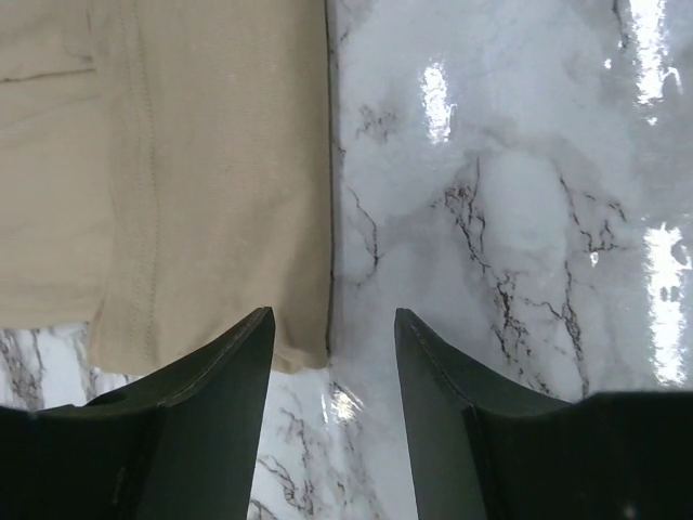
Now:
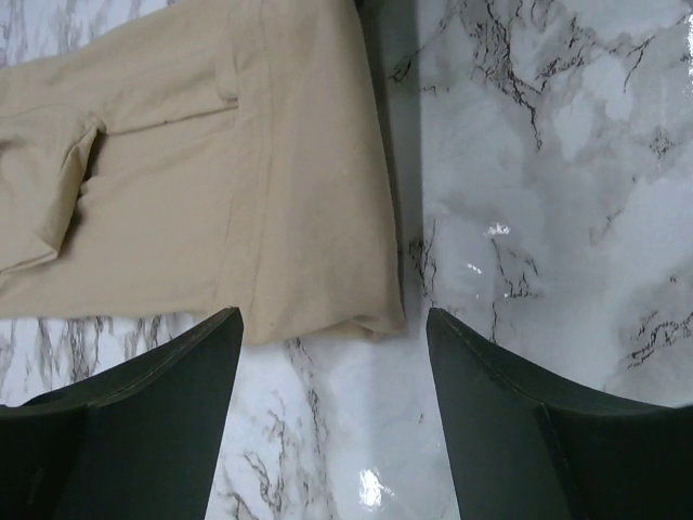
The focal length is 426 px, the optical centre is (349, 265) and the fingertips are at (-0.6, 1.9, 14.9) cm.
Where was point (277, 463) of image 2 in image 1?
[301, 464]
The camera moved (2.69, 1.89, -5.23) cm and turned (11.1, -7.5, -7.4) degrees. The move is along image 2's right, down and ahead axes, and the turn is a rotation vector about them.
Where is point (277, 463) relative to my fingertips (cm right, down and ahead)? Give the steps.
Same point in image 1: (301, 464)
Lens distortion: small
Corrected for the turn = (301, 464) rotated by (-11.1, 7.5, 7.4) degrees = (321, 567)
Shift in y = 567 - 463 = 104 px
Pixels from centre = 567 - 265 = 302 px
Depth = (focal length * move down - pixels from centre * move ahead) / shift = (426 * 1.89 - 302 * (-5.23)) / 104 = (805.14 - (-1579.46)) / 104 = 2384.6 / 104 = 22.9 cm
Right of the camera = (x - centre x) * depth / focal length = (277 - 349) * 22.9 / 426 = -3.9 cm
Down from the camera = (y - centre y) * depth / focal length = (463 - 265) * 22.9 / 426 = 10.6 cm
Offset = (right, down, depth) - fingertips = (-3.9, 10.6, 22.9) - (-0.6, 1.9, 14.9) = (-3.3, 8.7, 8.0) cm
Would closing now pinch that exact spot? no
